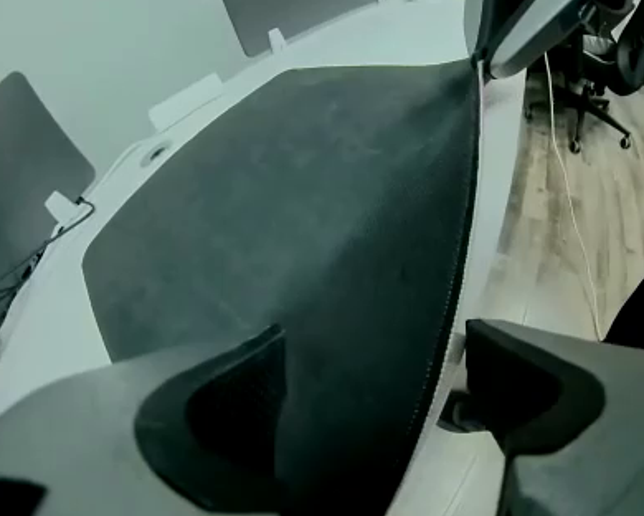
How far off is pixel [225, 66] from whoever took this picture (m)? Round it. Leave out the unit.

0.47

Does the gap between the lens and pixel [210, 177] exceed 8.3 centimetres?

yep

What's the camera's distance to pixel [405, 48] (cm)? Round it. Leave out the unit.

31

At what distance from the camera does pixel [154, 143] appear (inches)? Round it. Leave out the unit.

16

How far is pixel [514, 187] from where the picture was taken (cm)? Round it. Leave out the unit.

90

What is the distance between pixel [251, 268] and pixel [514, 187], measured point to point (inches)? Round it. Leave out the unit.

48

